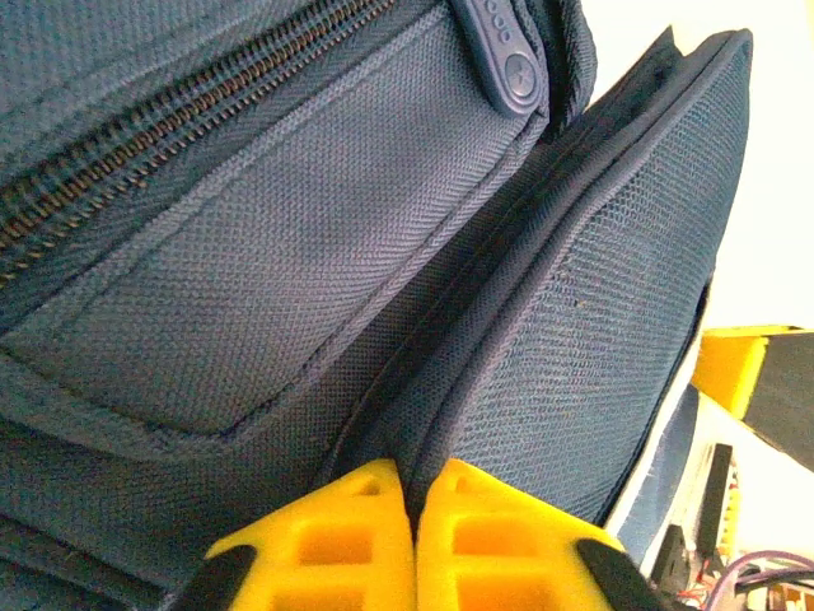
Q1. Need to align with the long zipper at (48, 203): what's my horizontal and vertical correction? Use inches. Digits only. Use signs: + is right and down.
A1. [-1.8, -2.2]

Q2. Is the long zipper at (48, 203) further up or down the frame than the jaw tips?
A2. up

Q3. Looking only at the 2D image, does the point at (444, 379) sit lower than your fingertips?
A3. no

